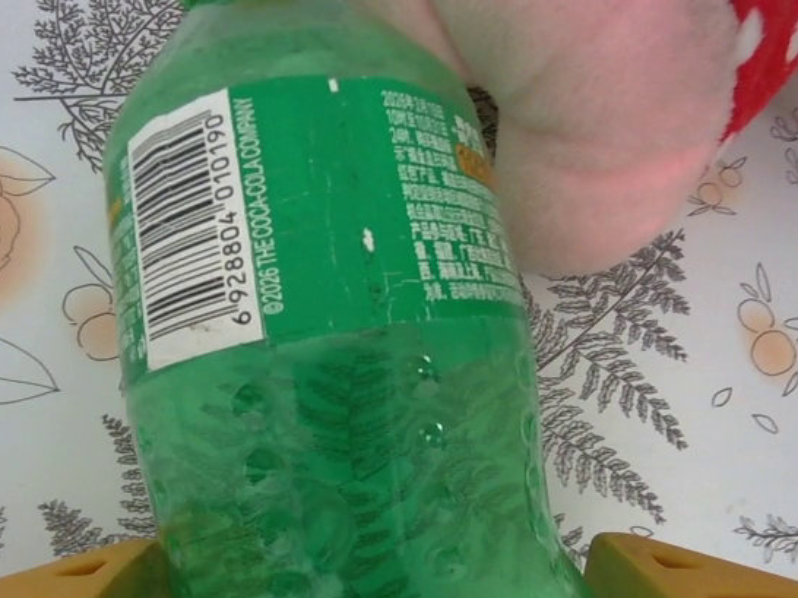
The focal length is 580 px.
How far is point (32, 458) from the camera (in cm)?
11.1
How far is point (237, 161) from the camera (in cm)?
6.8
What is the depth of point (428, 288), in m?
0.067
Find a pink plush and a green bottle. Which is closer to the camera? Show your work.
Pink plush: pixel (605, 132), depth ≈ 9.6 cm
Green bottle: pixel (342, 483), depth ≈ 6.4 cm
Comparison: 6.4 < 9.6
Closer to the camera: green bottle
